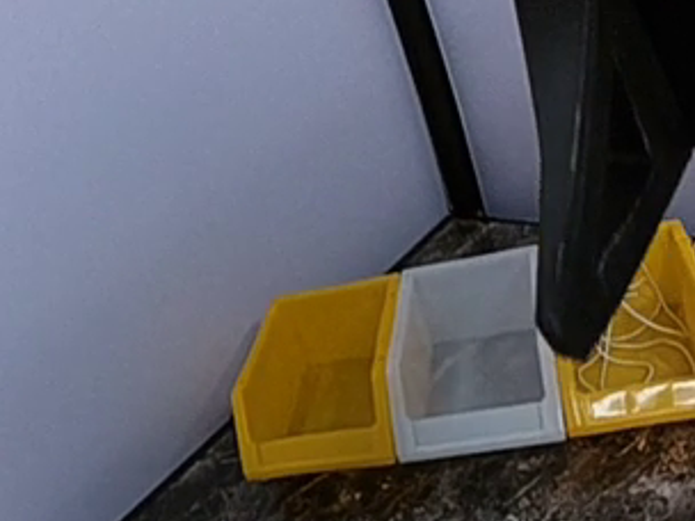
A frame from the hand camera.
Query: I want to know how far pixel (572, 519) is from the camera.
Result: ~481mm
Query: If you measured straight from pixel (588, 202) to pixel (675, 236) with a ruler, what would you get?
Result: ~491mm
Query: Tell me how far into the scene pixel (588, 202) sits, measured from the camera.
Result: ~145mm
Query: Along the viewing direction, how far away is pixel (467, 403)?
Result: ~612mm
